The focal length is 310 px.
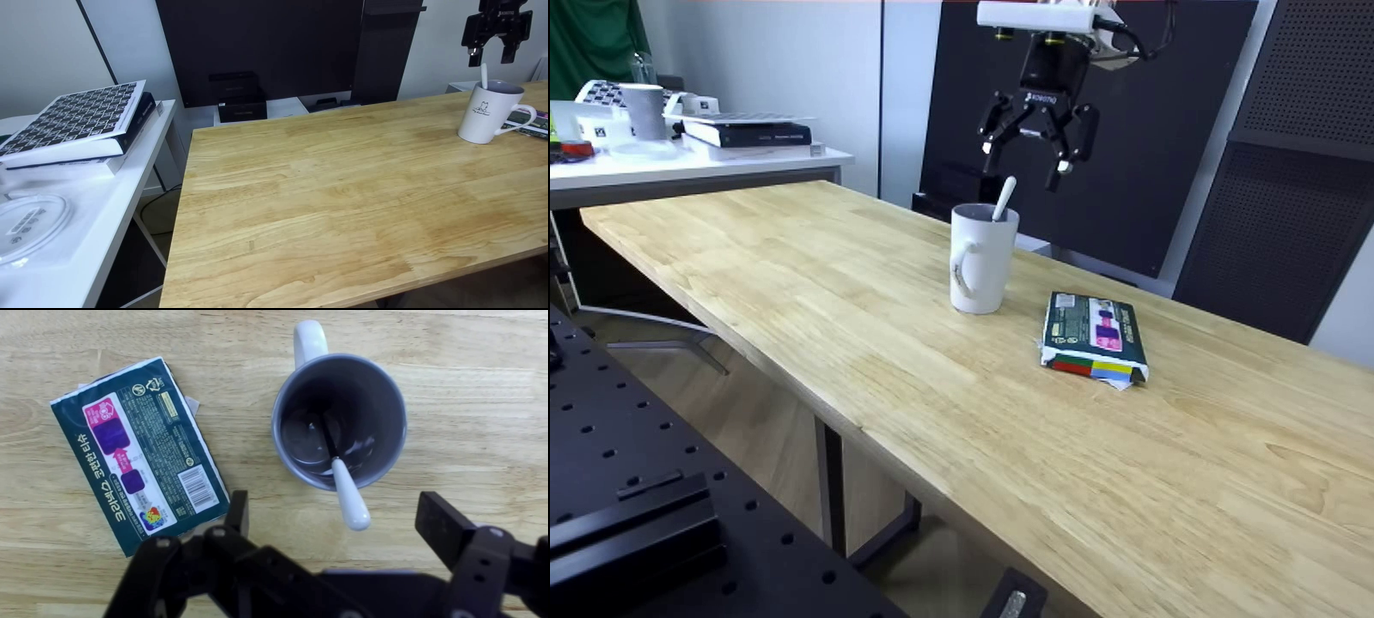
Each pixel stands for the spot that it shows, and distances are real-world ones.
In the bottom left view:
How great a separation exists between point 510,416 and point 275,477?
0.251 meters

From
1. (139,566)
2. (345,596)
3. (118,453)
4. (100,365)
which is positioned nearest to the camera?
(345,596)

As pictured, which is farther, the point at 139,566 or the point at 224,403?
the point at 224,403

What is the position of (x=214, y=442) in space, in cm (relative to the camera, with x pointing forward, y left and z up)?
(31.6, 6.2, 2.3)

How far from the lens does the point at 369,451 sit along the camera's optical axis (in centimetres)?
23.3

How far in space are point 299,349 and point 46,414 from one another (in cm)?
25.8

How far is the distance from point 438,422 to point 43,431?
1.303 feet

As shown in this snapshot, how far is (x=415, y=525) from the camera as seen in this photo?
0.532ft

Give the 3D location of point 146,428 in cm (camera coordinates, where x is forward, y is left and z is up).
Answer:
(28.3, 11.7, 3.3)

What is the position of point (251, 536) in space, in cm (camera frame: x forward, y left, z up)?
(32.1, 2.5, -7.3)

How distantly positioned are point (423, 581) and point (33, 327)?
39.0cm

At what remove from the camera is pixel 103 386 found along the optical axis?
282mm

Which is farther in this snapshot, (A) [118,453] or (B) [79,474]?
(B) [79,474]

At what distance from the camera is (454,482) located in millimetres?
326

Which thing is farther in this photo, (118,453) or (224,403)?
(224,403)

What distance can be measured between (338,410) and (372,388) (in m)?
0.078

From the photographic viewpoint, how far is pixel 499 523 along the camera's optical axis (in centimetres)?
33.0

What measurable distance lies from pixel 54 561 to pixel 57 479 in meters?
0.082

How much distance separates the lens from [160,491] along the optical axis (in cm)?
28.5

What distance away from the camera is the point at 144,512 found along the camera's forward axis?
286mm

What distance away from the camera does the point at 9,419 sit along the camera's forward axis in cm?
30.8

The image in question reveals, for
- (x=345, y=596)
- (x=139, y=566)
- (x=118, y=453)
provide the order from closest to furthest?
1. (x=345, y=596)
2. (x=139, y=566)
3. (x=118, y=453)

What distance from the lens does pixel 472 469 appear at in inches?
12.85
